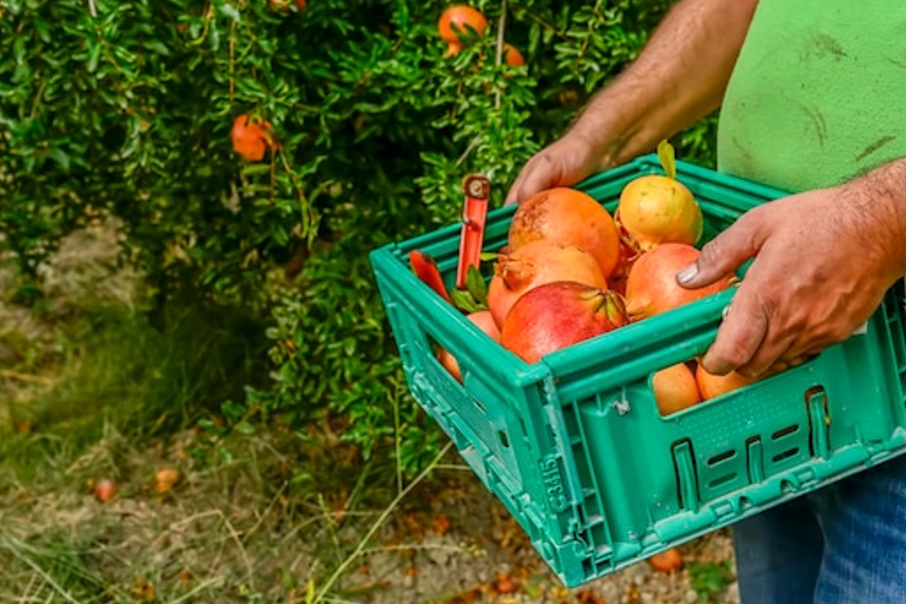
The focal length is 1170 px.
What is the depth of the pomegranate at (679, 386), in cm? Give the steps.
Edges: (668, 367), (682, 410)
True size across the line of sight: about 5.4 cm
Apparent size = sqrt((682 - 668)^2 + (410 - 367)^2) = 45 px
Depth = focal length * true size / apparent size = 1170 * 5.4 / 45 = 140.4 cm
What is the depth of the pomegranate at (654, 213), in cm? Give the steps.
Edges: (616, 213), (701, 213)
True size across the line of sight: about 11.9 cm
Apparent size = 701 - 616 = 85 px
Depth = focal length * true size / apparent size = 1170 * 11.9 / 85 = 163.8 cm
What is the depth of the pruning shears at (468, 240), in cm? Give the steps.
Edges: (469, 175), (461, 310)
True size across the line of sight: about 19.8 cm
Apparent size = sqrt((469 - 461)^2 + (310 - 175)^2) = 135 px
Depth = focal length * true size / apparent size = 1170 * 19.8 / 135 = 171.6 cm
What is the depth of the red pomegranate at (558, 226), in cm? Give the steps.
Edges: (512, 218), (620, 251)
True size across the line of sight: about 15.9 cm
Apparent size = sqrt((620 - 512)^2 + (251 - 218)^2) = 113 px
Depth = focal length * true size / apparent size = 1170 * 15.9 / 113 = 164.6 cm
